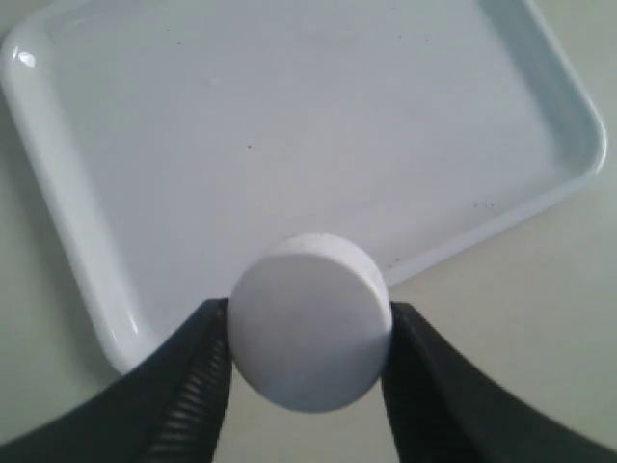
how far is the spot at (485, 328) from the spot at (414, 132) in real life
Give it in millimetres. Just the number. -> 99
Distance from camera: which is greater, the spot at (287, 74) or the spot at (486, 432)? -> spot at (287, 74)
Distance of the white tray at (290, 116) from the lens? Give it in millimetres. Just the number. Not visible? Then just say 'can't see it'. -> 235
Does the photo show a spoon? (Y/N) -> N
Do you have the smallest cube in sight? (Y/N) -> N
